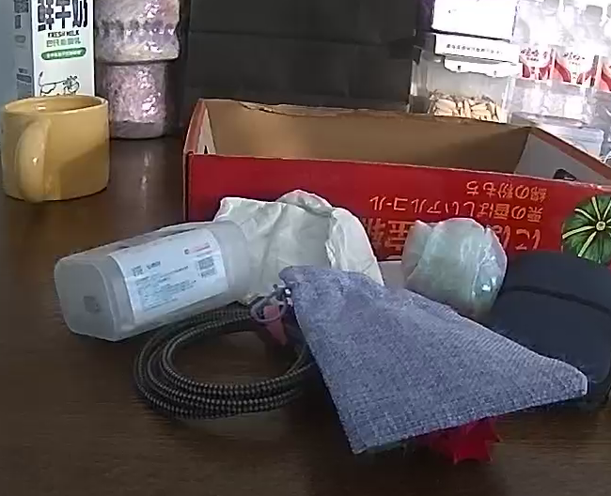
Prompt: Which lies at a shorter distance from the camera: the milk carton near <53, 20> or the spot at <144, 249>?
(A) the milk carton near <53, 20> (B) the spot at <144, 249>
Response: B

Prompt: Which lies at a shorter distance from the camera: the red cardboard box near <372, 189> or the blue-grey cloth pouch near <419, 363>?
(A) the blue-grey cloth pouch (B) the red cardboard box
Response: A

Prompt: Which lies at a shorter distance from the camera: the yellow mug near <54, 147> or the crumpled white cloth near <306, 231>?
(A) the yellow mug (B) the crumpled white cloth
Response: B

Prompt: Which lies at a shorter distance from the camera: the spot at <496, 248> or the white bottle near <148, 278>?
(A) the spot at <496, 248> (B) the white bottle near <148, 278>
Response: B

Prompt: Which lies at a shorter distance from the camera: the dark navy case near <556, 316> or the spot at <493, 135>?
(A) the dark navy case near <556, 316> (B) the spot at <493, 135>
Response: A

